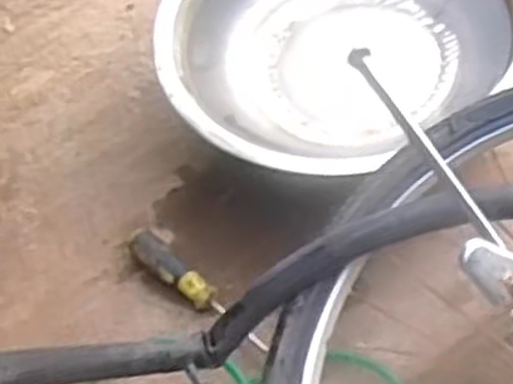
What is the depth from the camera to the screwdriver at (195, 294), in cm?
74.8
